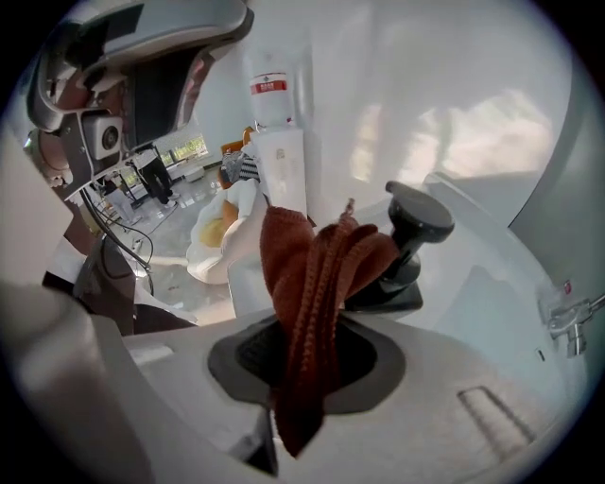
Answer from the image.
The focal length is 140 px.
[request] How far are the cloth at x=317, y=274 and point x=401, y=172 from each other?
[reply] 485 millimetres
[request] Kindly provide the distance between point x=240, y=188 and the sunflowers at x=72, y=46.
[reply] No sunflowers in view, so I can't say.
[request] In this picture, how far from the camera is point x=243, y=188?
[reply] 1053 millimetres
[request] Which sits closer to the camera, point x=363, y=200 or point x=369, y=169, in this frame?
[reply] point x=369, y=169
